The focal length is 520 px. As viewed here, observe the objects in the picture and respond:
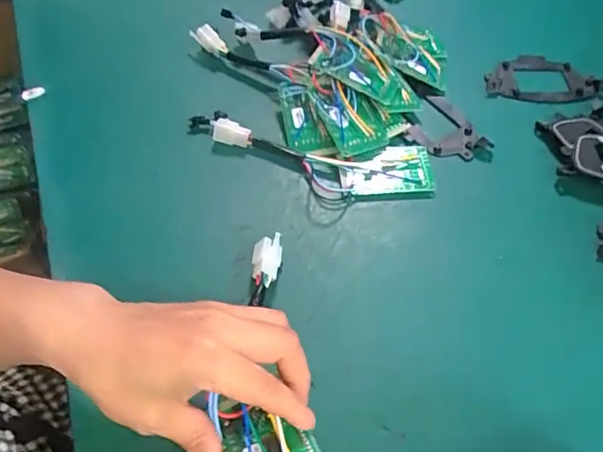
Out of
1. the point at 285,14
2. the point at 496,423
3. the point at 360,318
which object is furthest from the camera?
the point at 285,14

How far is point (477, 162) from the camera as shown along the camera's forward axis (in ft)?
1.56

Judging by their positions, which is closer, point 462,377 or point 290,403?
point 290,403

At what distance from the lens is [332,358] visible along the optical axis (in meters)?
0.37

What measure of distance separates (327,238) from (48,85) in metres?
0.33

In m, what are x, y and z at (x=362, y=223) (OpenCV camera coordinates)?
(0.050, -0.002, 0.429)

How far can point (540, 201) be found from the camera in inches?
17.82

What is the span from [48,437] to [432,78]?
1.651ft

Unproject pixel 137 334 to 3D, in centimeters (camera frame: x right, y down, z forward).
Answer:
(-8.2, 5.4, 26.5)

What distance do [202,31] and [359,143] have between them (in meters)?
0.21

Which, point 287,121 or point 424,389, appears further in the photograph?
point 287,121

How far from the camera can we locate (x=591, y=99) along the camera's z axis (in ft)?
1.70

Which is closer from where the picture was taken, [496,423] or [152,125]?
[496,423]

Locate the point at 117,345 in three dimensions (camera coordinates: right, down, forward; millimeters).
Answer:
(-91, 59, 262)

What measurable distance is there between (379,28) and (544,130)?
0.656 feet

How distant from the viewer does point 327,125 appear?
465 mm

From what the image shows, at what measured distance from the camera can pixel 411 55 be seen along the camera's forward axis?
528 millimetres

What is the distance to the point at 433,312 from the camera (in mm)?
387

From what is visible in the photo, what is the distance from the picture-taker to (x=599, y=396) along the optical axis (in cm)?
35.5

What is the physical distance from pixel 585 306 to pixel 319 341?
20.5cm

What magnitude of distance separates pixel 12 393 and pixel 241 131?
1.075 ft

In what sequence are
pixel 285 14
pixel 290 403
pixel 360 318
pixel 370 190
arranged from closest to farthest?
pixel 290 403
pixel 360 318
pixel 370 190
pixel 285 14

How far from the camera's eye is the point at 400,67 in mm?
516
